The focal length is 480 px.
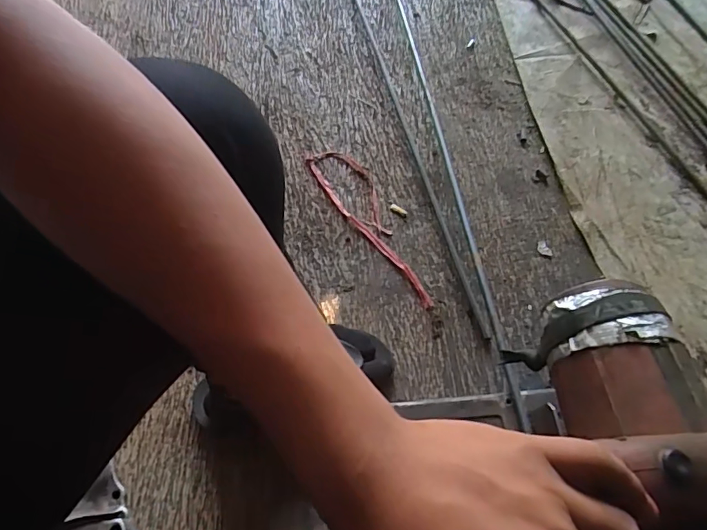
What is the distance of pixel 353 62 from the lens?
3.350 ft

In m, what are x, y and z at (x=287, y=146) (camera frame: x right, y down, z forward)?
(-0.124, -0.221, 0.894)

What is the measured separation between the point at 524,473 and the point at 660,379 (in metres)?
0.216

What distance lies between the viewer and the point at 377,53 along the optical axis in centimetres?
103.9

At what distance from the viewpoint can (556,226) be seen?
2.722 feet

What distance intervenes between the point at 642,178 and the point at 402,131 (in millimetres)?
455

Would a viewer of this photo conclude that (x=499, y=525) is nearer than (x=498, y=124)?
Yes

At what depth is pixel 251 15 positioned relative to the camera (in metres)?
1.083

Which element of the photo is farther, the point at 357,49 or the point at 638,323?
the point at 357,49

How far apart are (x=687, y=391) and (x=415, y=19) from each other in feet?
3.294

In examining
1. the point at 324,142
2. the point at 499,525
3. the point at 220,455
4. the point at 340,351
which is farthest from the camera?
the point at 324,142

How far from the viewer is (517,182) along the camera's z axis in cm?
86.9

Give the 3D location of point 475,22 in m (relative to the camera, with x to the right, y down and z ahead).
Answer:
(0.282, -0.561, 1.105)

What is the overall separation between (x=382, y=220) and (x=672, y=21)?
3.010 feet

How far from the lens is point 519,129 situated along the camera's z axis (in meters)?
0.939

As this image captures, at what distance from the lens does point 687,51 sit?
106.7 centimetres

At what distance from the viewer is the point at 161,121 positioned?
193 millimetres

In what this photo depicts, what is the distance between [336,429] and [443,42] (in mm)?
1058

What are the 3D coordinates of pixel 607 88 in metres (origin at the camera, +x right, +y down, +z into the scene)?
(0.535, -0.371, 1.006)

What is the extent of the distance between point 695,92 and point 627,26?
23.8 centimetres

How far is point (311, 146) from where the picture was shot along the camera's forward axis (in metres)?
0.901

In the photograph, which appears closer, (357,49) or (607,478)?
(607,478)

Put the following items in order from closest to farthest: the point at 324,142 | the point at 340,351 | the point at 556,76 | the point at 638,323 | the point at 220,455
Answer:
the point at 340,351, the point at 638,323, the point at 220,455, the point at 324,142, the point at 556,76
